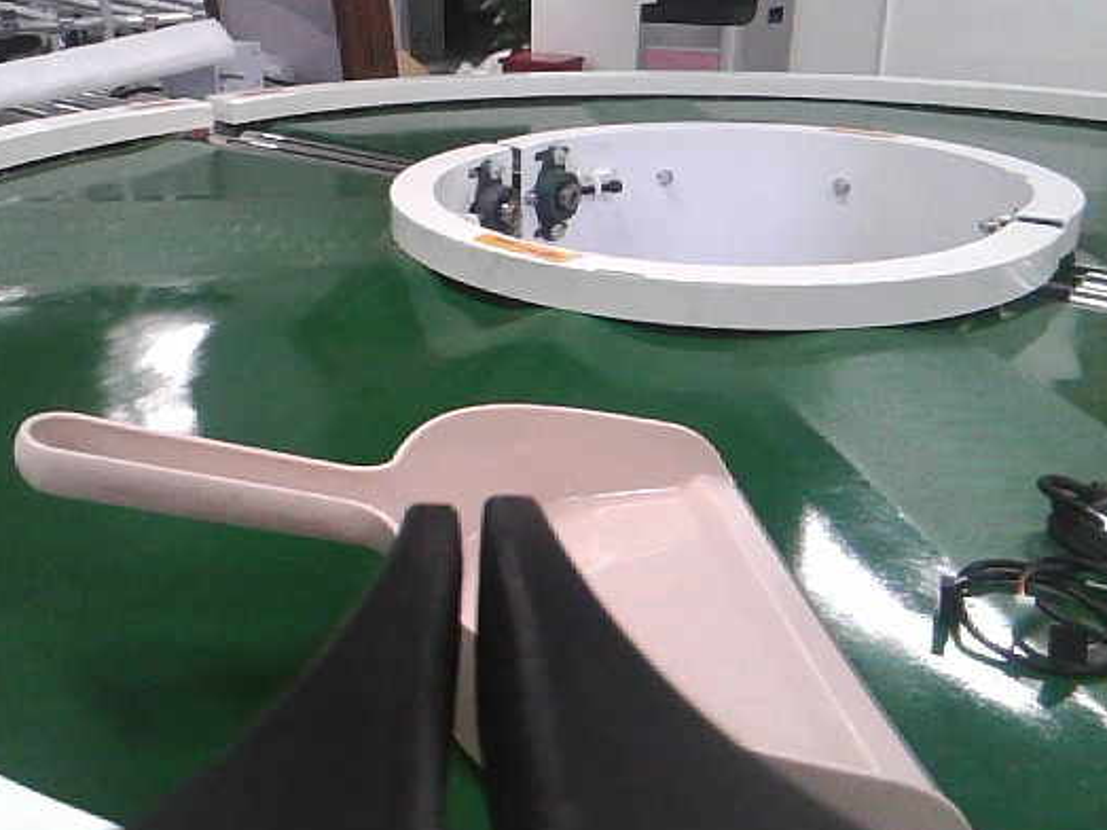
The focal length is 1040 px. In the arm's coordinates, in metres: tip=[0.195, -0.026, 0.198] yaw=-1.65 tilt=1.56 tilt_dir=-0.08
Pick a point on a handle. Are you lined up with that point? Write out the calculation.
Handle: at (85, 458)
Where the gripper would land if lowered vertically: (470, 568)
Gap right in the picture ≈ -0.121 m
Gap up in the picture ≈ 0.195 m
Picture right, in the arm's axes = (cos(yaw), sin(yaw)) = (cos(-1.65), sin(-1.65)) = (-0.079, -0.997)
Picture up, in the arm's axes = (-sin(yaw), cos(yaw)) = (0.997, -0.079)
Move = gap right × picture right + gap up × picture up = -0.121 × (-0.079, -0.997) + 0.195 × (0.997, -0.079) = (0.204, 0.105) m
Goal = tip + move = (0.195, -0.026) + (0.204, 0.105) = (0.399, 0.079) m
Distance to move = √(0.204² + 0.105²) = 0.229 m
Lined up (within 0.02 m)? 0.229 ≥ 0.02, so no
